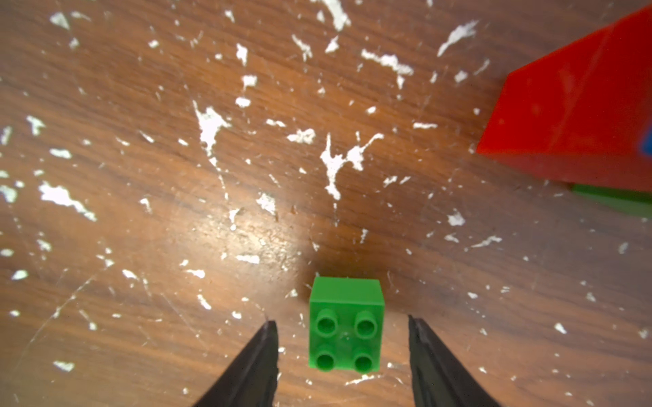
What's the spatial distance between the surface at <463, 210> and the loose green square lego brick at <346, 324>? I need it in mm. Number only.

71

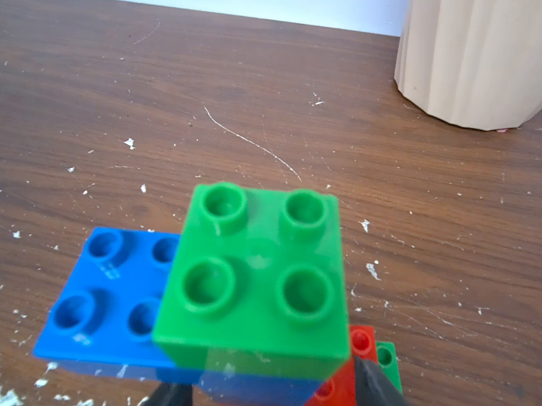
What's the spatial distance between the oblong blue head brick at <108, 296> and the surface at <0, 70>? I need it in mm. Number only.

459

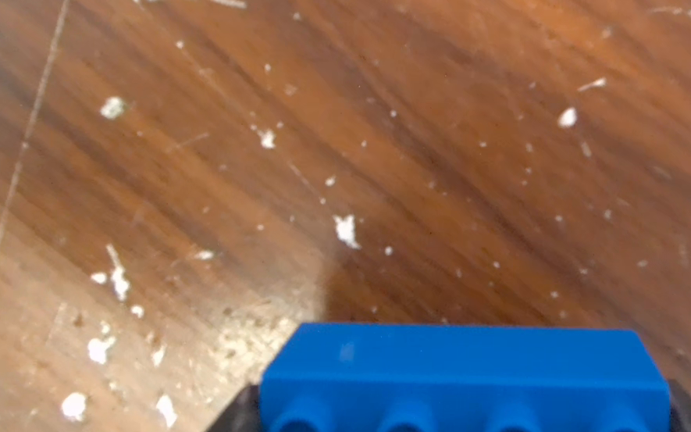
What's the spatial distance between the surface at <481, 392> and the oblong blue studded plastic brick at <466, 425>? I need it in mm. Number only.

5

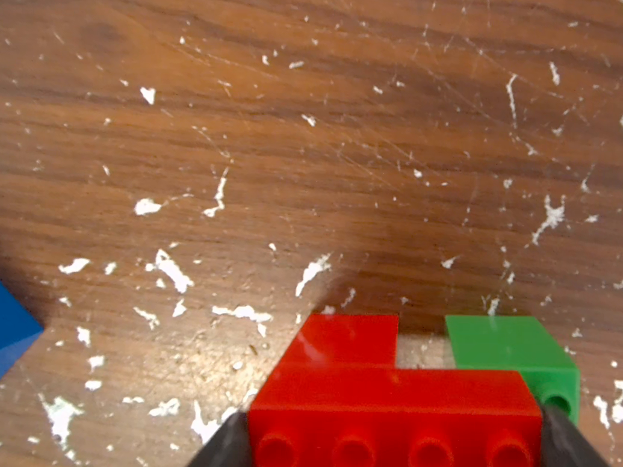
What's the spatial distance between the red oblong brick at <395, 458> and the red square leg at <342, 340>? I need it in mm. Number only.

40

